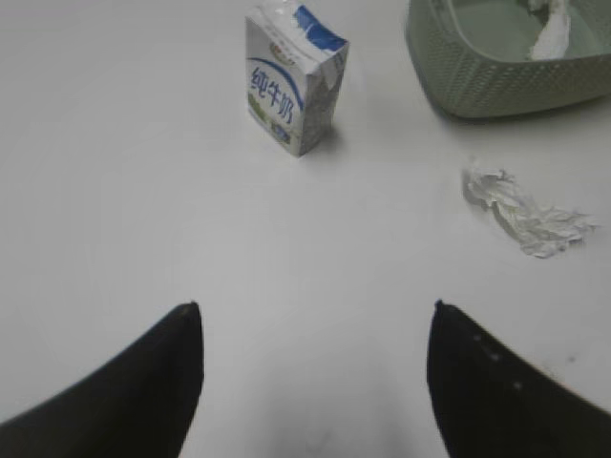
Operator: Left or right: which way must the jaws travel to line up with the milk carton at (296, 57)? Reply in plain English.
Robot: With respect to the fingers, the milk carton is located on the left.
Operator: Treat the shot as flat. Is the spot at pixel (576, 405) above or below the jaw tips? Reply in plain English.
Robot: In the shot, the spot at pixel (576, 405) is below the jaw tips.
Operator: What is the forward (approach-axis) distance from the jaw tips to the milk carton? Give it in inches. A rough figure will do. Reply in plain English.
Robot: Only counting the approach direction, the milk carton is forward of the fingertip plane by 9 inches.
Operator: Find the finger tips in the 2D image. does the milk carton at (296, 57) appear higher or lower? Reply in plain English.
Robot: In the 2D image, the milk carton at (296, 57) appears higher than the finger tips.
